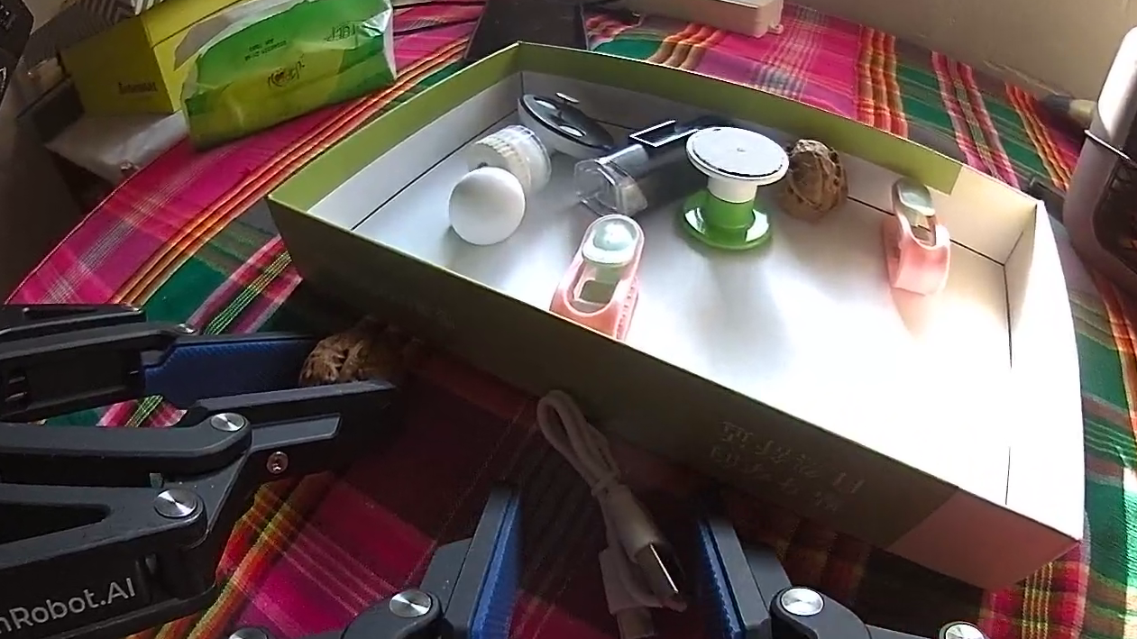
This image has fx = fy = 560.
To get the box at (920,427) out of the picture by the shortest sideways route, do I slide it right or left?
right
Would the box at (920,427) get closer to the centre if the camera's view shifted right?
yes
